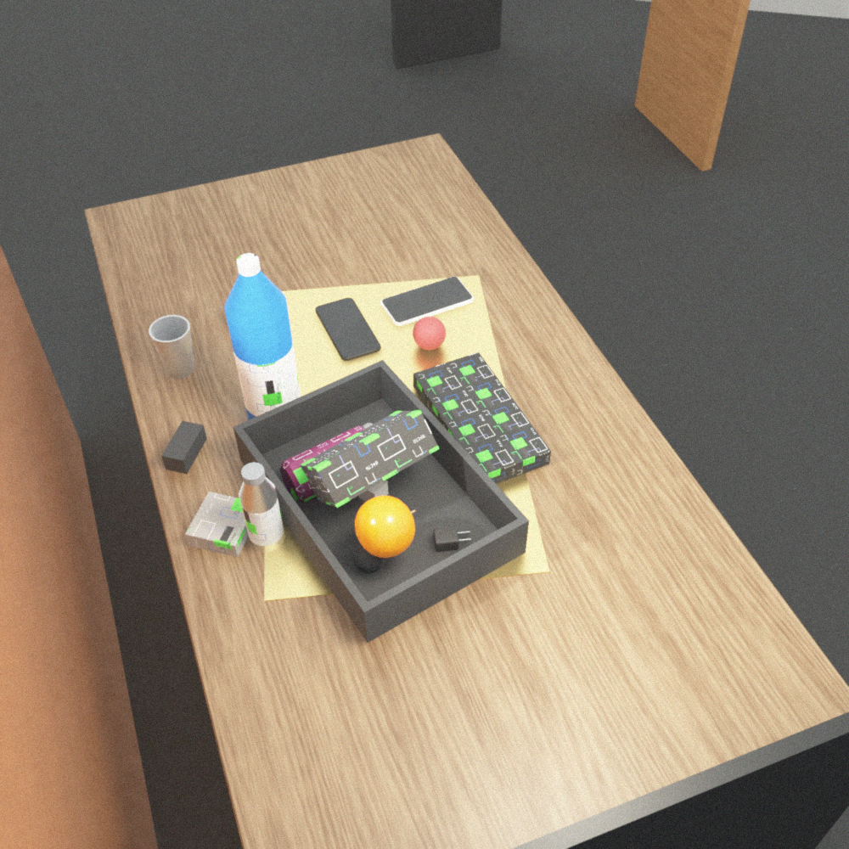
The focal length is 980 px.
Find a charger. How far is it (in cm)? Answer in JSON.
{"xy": [448, 538], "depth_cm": 136.7}
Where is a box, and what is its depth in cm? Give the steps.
Pixel: (218, 525)
Opposite edges: (194, 517), (246, 529)
Size in the image = sqrt((246 - 194)**2 + (529 - 517)**2) = 53 px
Actual size ~ 7.9 cm
Distance = focal length * actual size / size in the image = 980 * 7.9 / 53 = 146.1 cm
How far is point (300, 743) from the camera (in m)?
1.197
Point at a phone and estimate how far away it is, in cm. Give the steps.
Pixel: (347, 328)
Opposite edges: (330, 338), (365, 319)
Size in the image = sqrt((365 - 330)**2 + (338 - 319)**2) = 40 px
Actual size ~ 7.1 cm
Distance = focal length * actual size / size in the image = 980 * 7.1 / 40 = 173.9 cm
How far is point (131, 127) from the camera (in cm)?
337.5
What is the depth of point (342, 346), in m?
1.662
